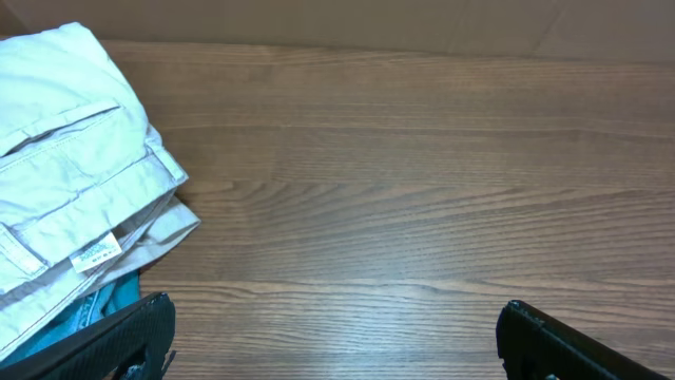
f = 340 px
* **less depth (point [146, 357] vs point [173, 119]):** Point [146, 357]
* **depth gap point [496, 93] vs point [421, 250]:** 13 cm
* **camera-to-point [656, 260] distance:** 41 cm
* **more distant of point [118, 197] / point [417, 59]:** Point [417, 59]
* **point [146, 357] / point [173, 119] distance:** 44 cm
